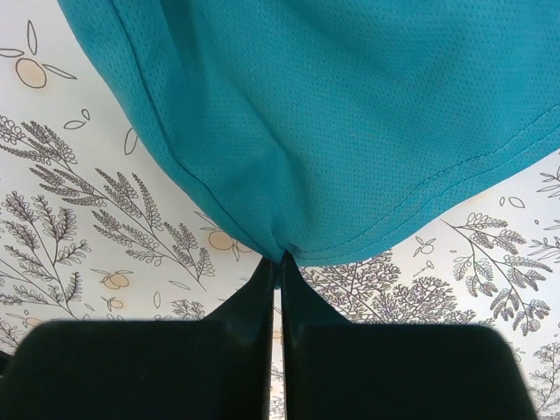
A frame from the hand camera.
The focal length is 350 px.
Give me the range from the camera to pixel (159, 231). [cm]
about 15.2cm
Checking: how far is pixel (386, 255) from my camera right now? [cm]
about 15.9cm
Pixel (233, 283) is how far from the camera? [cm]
about 17.2cm
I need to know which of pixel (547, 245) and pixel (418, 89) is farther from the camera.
pixel (547, 245)
